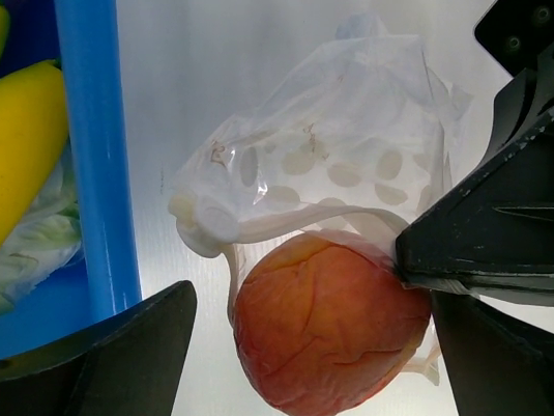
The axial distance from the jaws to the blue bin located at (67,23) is 0.057m.
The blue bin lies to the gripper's left.
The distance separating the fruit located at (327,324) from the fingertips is 0.027m.
